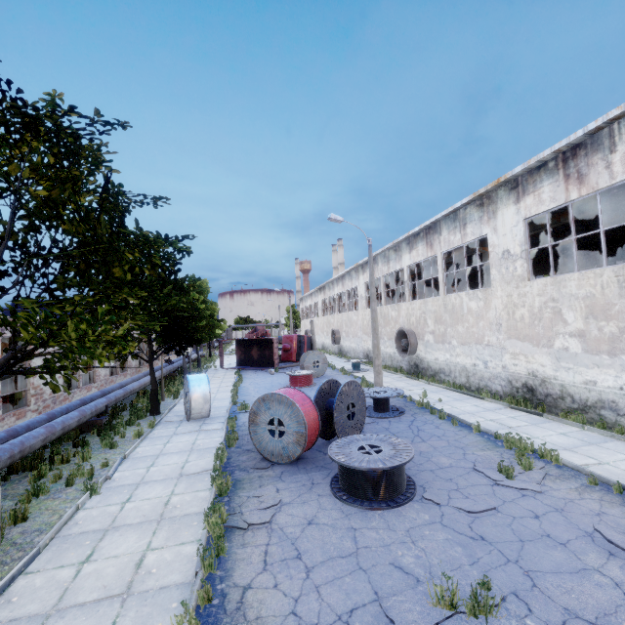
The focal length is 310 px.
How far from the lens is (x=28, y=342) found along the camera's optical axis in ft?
15.3

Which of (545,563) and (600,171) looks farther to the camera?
(600,171)

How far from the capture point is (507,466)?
782 cm

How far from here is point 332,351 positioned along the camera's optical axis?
4328 centimetres

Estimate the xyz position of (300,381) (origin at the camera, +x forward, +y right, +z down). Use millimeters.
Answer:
(20656, -807, 4551)

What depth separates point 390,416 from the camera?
42.8ft

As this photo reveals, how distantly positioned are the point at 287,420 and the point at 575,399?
1067cm

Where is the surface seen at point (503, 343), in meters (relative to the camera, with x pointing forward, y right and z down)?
(14.57, 8.90, 1.43)

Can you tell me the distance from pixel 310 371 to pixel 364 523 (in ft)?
50.6

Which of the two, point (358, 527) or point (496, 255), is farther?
point (496, 255)

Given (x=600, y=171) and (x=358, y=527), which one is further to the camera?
(x=600, y=171)

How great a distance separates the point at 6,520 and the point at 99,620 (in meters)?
4.69

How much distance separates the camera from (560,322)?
1191 cm

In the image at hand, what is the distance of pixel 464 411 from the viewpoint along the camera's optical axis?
43.8 ft

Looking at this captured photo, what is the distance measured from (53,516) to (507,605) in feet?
29.8

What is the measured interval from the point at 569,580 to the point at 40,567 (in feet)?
28.5

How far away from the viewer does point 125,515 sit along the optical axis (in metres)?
7.01

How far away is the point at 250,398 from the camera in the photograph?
18094mm

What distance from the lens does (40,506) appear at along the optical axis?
759 centimetres

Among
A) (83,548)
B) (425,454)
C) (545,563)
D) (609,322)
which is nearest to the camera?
(545,563)

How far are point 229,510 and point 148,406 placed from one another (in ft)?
37.5

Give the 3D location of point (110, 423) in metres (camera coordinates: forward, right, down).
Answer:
(13.67, -8.82, 4.85)

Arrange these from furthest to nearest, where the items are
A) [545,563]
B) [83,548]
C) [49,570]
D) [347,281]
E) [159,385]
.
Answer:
[347,281], [159,385], [83,548], [49,570], [545,563]
